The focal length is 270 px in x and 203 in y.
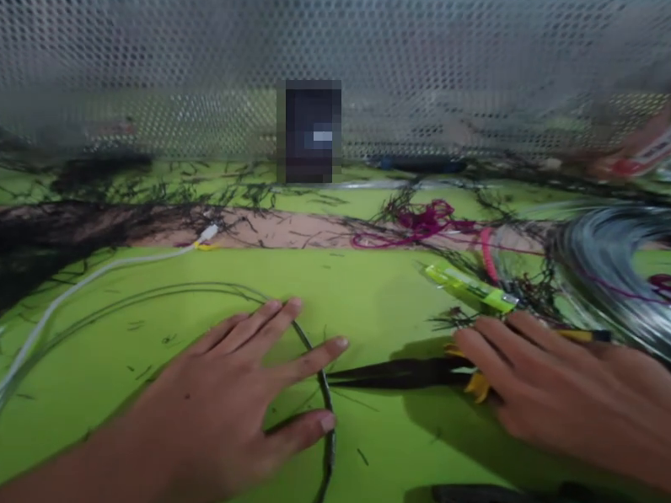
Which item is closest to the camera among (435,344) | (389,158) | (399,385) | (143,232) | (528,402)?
(528,402)

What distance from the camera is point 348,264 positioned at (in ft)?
1.02

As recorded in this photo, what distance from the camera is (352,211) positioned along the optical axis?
386 millimetres

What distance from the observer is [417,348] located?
0.26 meters

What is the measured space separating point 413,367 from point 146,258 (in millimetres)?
284

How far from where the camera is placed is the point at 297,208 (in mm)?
379

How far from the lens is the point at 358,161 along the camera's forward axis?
1.642 feet

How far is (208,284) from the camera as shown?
0.840 feet

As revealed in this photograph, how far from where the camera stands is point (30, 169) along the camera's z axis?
34.6cm

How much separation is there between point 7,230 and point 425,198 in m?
0.54

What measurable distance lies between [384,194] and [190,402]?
1.273 ft

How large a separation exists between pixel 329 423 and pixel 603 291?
1.009 ft

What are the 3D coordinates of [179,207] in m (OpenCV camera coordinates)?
(-0.214, -0.080, 0.336)

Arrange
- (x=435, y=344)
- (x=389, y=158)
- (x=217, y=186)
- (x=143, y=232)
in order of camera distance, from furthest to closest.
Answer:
1. (x=389, y=158)
2. (x=217, y=186)
3. (x=143, y=232)
4. (x=435, y=344)

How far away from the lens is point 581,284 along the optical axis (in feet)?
1.12

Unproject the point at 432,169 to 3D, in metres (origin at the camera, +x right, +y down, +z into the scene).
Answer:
(0.158, -0.185, 0.498)

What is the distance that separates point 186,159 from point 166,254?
0.28 meters

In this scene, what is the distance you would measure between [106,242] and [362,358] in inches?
12.37

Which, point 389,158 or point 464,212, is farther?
point 389,158

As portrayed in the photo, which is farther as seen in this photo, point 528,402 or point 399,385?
point 399,385

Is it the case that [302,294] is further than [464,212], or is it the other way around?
[464,212]

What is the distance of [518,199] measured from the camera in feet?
1.54

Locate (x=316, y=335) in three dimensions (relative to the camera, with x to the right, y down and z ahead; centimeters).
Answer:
(-1.9, 9.6, 24.6)
